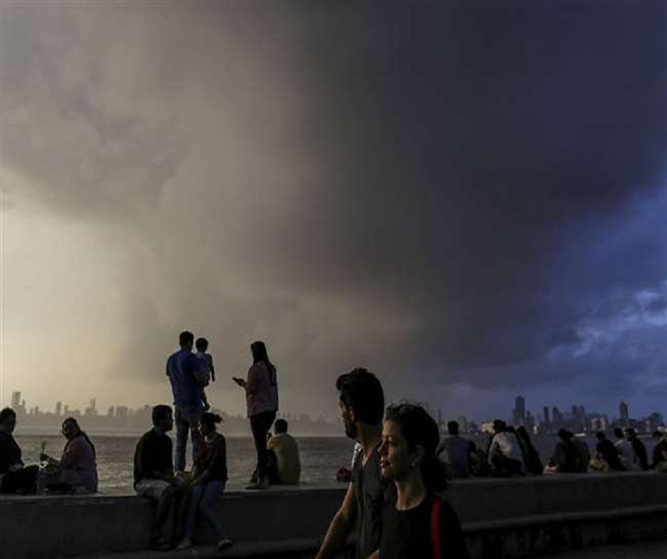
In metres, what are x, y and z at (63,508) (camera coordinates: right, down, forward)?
(-2.96, 2.52, 6.80)

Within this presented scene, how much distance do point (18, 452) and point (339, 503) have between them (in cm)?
451

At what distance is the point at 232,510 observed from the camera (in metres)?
7.93

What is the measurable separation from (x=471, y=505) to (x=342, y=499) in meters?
2.60

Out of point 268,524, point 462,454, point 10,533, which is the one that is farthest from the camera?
point 462,454

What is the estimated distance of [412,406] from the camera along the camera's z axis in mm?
3082

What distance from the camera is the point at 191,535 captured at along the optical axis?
7.31m

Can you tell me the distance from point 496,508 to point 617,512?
2.80 m

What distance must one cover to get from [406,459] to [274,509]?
19.6 feet

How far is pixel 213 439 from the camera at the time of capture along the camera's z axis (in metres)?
7.96

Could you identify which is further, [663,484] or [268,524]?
[663,484]

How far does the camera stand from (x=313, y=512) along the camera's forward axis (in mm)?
8648

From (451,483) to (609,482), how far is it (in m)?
4.22

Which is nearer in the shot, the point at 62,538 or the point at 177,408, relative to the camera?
the point at 62,538

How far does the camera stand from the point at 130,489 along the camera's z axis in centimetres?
902

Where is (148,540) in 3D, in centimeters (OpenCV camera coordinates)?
(-216, 306, 724)

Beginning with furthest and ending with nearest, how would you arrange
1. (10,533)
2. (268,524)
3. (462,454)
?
(462,454), (268,524), (10,533)

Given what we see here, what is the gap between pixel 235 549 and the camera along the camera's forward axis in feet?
24.4

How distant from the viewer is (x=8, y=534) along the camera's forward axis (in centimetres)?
644

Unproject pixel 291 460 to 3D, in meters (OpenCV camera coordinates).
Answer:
(-0.67, 2.90, 9.90)

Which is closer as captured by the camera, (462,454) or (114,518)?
(114,518)

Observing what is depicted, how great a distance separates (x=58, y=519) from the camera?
22.2ft

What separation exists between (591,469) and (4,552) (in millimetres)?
13766
